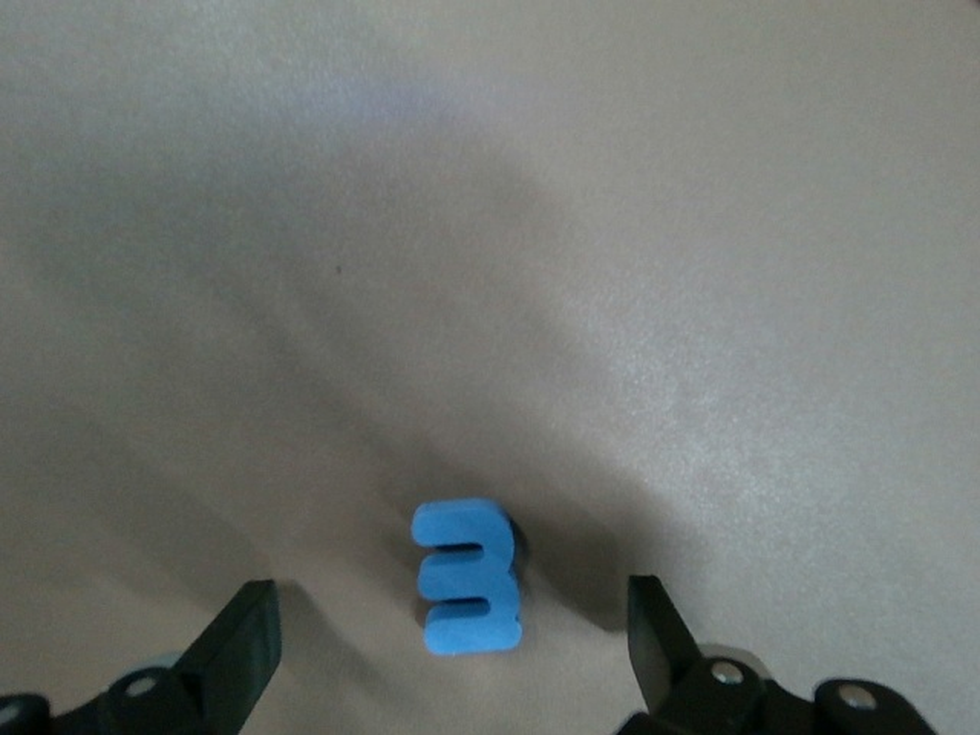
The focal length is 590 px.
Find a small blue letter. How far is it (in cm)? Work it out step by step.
Position in the image: (467, 579)
Endpoints: (461, 500), (475, 653)
Size in the image = sqrt((475 - 461)^2 + (653 - 500)^2) = 154 px
Real size: about 3.8 cm
Distance = focal length * real size / size in the image = 590 * 3.8 / 154 = 14.6 cm
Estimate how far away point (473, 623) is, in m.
0.144
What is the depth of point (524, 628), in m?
0.152
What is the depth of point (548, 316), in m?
0.144
